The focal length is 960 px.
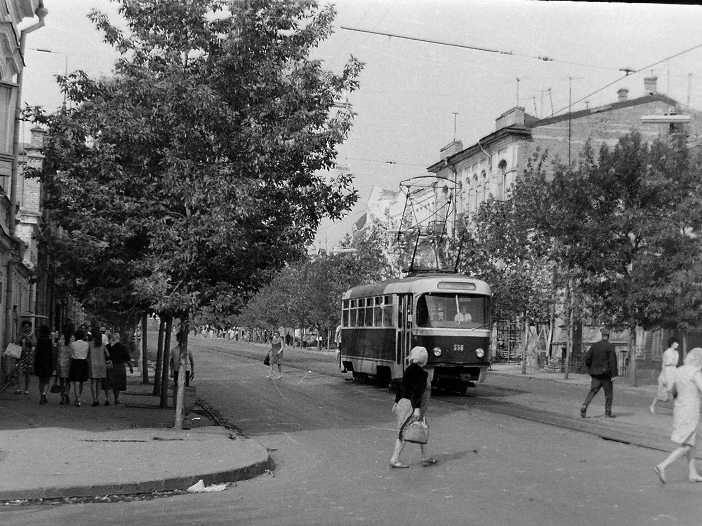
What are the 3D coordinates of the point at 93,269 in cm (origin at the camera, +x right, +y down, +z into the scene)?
(-480, 11, 1801)

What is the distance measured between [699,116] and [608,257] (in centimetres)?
2080

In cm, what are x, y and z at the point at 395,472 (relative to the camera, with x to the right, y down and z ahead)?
(56, 263, 1206)

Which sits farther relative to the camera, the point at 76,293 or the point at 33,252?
the point at 33,252

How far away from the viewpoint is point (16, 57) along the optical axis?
24.9 m

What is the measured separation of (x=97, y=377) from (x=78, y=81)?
7.11 m

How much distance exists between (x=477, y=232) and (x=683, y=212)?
47.5ft

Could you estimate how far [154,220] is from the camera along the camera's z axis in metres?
16.2

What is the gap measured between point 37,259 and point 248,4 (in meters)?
22.7

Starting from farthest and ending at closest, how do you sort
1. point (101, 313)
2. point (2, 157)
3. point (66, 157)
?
point (101, 313), point (66, 157), point (2, 157)

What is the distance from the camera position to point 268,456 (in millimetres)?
13342

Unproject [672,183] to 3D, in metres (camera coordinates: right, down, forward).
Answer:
(10.63, -2.63, 31.75)

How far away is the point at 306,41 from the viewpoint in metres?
16.8

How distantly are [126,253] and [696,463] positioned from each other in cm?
1058

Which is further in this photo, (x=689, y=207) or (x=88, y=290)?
(x=689, y=207)

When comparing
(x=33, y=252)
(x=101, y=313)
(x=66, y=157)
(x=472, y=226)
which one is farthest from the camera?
(x=472, y=226)

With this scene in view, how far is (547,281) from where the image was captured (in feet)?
138

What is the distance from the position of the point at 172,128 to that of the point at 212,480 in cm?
686

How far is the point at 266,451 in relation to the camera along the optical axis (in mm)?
13781

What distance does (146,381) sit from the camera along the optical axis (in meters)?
30.9

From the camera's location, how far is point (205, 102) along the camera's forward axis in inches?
612

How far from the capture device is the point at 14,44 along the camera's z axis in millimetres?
23895

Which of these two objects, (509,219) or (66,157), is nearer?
(66,157)
